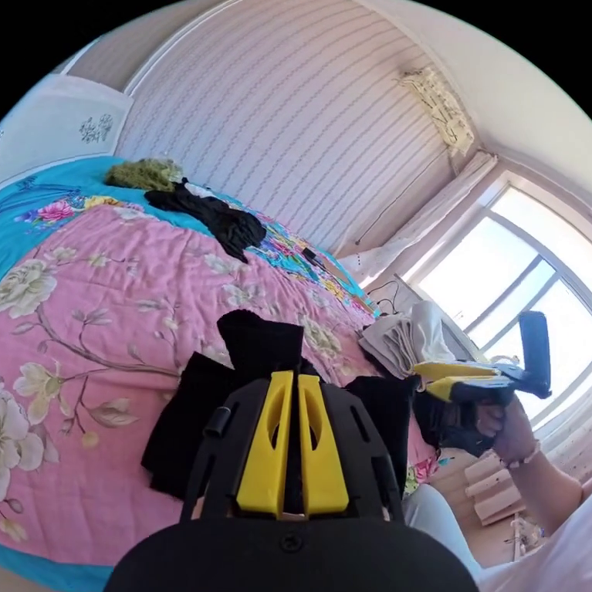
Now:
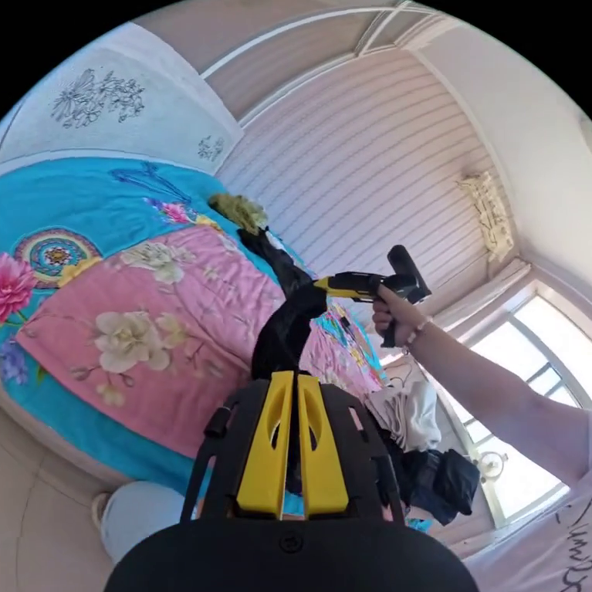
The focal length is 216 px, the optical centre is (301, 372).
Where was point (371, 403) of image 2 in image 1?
[367, 342]
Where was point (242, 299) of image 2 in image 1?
[151, 274]
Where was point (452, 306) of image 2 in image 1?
[422, 210]
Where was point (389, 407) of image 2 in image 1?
[391, 343]
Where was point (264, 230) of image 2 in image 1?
[181, 183]
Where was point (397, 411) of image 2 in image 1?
[402, 345]
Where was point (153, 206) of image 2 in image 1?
[26, 220]
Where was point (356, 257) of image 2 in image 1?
[302, 180]
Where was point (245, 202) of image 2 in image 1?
[150, 162]
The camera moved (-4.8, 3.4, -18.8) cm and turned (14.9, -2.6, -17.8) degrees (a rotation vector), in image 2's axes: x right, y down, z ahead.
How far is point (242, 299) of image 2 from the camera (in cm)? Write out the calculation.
In image 1: (151, 274)
Lens distortion: too large to triangulate
Estimated depth ≈ 57.4 cm
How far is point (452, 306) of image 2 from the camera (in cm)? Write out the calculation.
In image 1: (422, 210)
Lens distortion: too large to triangulate
Estimated depth ≈ 198.4 cm
